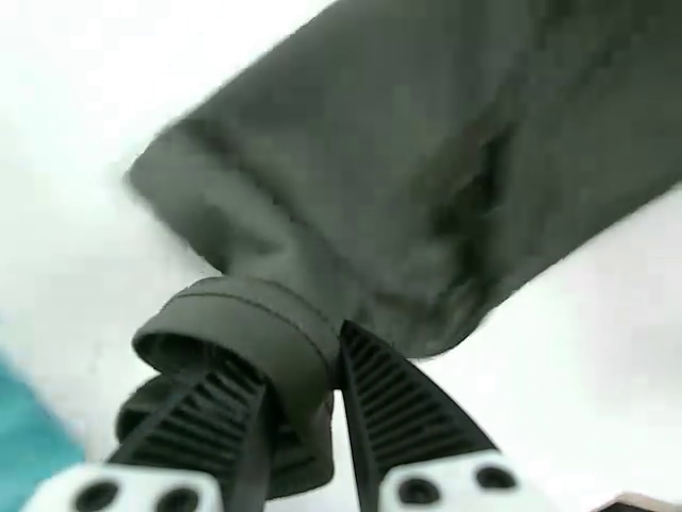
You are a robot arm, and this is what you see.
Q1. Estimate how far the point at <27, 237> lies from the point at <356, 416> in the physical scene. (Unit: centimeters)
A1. 20.9

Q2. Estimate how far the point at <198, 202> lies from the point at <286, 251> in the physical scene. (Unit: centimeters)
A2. 4.4

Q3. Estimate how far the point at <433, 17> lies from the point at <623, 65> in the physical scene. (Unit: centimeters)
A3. 7.8

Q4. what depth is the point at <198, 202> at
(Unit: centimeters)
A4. 21.1

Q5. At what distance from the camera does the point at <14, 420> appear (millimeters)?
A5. 246

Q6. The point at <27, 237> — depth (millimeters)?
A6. 229

